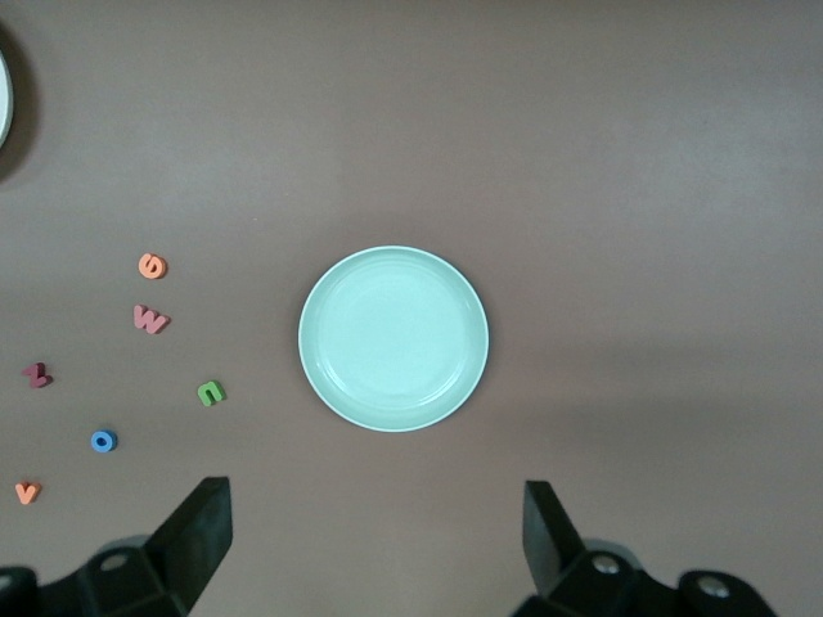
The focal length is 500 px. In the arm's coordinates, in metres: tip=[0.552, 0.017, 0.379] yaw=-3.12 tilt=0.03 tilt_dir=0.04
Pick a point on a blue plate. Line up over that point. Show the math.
Blue plate: at (392, 339)
Spot straight below the gripper: (410, 325)
Error right in the image ≈ -0.019 m
Error up in the image ≈ -0.017 m
Image right, in the arm's axes = (cos(yaw), sin(yaw)) = (cos(-3.12), sin(-3.12)) = (-1.000, -0.022)
Image up, in the arm's axes = (-sin(yaw), cos(yaw)) = (0.022, -1.000)
Move = error right * image right + error up * image up = -0.019 * (-1.000, -0.022) + (-0.017) * (0.022, -1.000) = (0.019, 0.017) m
New position = tip + move = (0.552, 0.017) + (0.019, 0.017) = (0.571, 0.034) m
Length of the move = sqrt(0.019^2 + 0.017^2) = 0.025 m
Lined up to begin with (within 0.02 m)? 0.025 >= 0.02, so no
